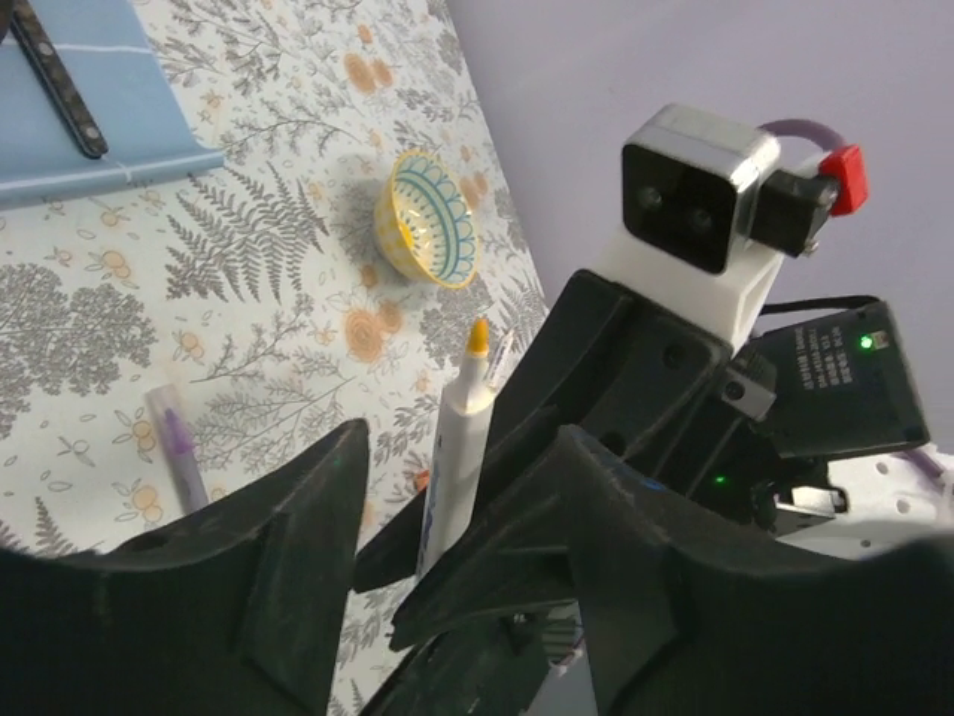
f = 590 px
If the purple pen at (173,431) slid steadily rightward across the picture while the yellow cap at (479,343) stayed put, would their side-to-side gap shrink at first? yes
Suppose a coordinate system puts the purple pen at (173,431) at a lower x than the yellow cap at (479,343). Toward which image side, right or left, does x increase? right
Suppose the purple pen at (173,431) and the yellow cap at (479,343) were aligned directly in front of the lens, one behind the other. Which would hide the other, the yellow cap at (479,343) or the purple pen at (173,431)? the yellow cap
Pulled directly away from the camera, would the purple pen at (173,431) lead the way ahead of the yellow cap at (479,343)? yes
